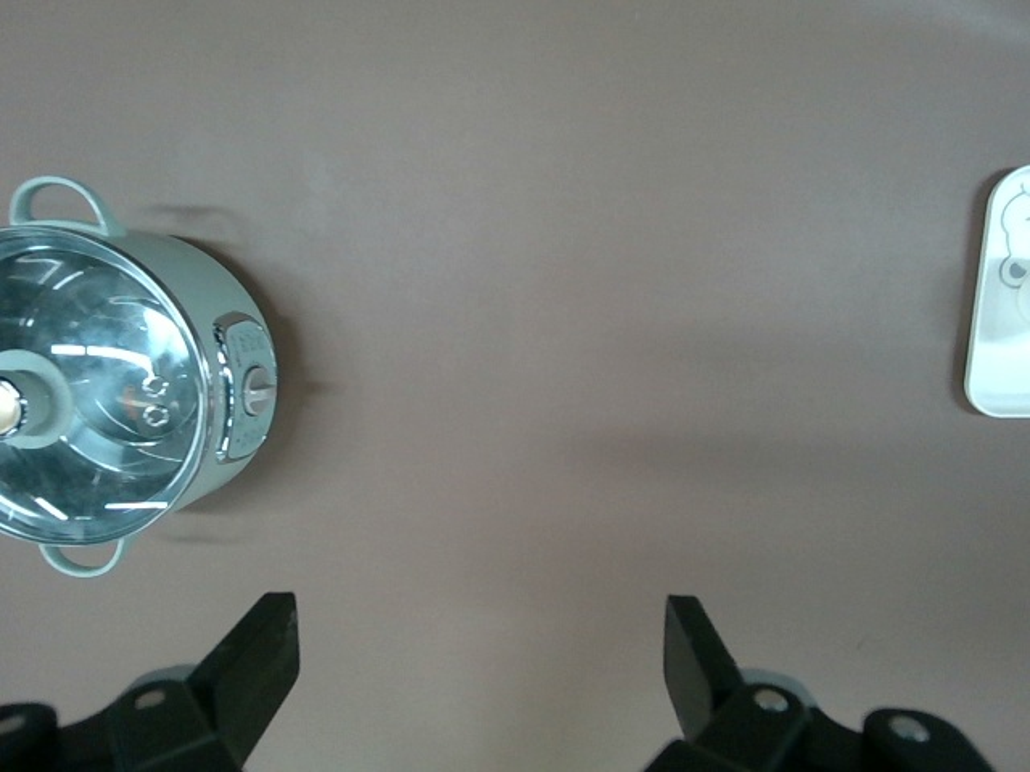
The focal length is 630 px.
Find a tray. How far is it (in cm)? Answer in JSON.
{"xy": [995, 346], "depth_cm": 56.1}
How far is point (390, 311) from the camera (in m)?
0.576
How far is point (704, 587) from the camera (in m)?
0.614
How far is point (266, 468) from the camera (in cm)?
60.6
